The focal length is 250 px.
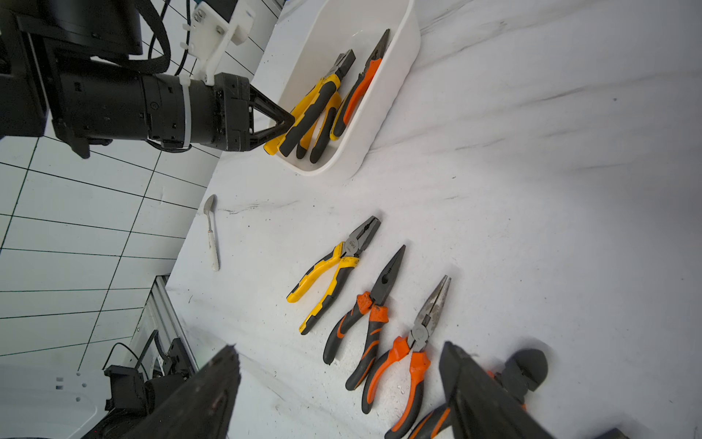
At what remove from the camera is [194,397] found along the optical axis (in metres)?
0.069

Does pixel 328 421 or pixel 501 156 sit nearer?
pixel 501 156

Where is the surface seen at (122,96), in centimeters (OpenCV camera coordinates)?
(-16.1, -8.5, 18.2)

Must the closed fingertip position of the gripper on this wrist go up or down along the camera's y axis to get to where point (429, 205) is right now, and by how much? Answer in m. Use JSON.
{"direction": "up", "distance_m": 0.065}

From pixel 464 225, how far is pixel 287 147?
0.233 m

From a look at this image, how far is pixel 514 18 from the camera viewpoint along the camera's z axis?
0.267 m

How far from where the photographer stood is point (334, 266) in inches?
13.29

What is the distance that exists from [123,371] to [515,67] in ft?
2.141

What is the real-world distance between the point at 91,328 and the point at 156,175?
0.382 metres

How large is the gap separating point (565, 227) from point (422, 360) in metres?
0.167

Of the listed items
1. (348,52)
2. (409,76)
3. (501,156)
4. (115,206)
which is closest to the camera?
(501,156)

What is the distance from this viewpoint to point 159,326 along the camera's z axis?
0.587 meters

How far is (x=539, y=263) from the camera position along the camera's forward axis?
0.701 ft

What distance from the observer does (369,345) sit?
0.270 meters

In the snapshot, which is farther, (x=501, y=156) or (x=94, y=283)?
(x=94, y=283)

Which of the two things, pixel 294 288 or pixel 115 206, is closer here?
pixel 294 288

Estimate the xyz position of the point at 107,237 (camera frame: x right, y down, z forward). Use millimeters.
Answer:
(-519, 37, 545)

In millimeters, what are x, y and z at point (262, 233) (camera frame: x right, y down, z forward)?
(-140, 24, 440)

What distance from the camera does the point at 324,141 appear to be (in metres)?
0.378

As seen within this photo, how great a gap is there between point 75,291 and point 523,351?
81.0 cm

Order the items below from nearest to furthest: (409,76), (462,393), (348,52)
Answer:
(462,393) < (409,76) < (348,52)

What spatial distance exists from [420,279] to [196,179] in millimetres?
608

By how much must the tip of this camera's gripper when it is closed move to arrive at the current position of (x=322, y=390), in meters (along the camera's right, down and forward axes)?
(-0.024, 0.151, 0.215)

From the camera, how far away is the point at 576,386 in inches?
7.34

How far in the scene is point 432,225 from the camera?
273 millimetres

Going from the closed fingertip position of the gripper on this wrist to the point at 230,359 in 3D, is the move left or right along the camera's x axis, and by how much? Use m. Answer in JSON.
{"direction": "left", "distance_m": 0.040}

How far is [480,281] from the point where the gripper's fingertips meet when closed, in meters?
0.195
